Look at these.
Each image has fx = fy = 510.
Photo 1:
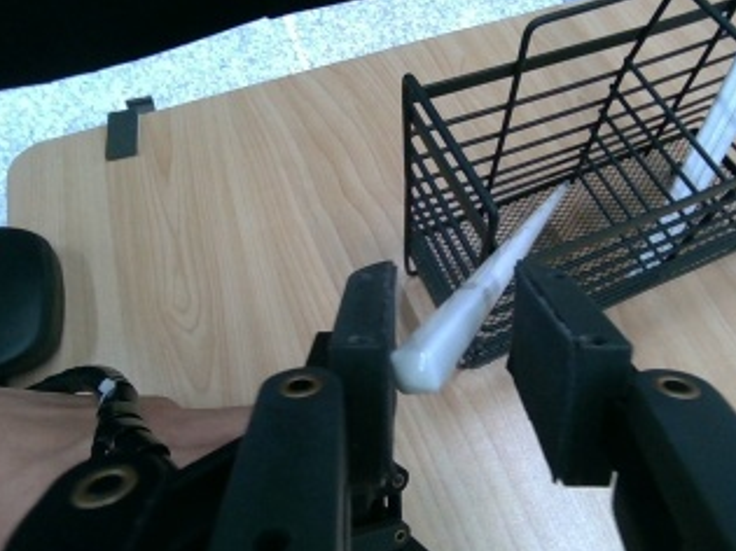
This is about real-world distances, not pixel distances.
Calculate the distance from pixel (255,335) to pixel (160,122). 0.191 meters
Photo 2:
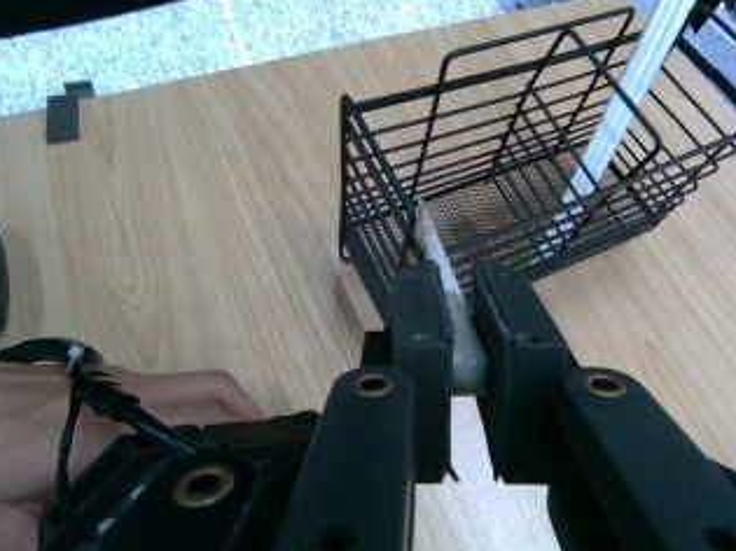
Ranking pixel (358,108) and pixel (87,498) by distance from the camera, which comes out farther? pixel (358,108)
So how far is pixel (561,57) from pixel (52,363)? 0.283 meters
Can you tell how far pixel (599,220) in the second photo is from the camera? 0.344 meters
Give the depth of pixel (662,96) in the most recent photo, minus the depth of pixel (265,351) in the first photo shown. 0.142 meters
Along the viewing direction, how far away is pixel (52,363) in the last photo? 0.238 meters
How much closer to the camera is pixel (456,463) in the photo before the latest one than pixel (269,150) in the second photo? 0.135 meters
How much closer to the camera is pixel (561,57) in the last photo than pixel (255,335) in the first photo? 0.040 meters
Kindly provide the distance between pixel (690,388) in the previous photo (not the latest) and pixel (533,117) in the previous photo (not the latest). 0.324 meters
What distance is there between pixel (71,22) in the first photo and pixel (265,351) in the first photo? 1.094 meters
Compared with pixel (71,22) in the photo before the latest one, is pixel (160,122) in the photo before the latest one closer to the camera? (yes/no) yes
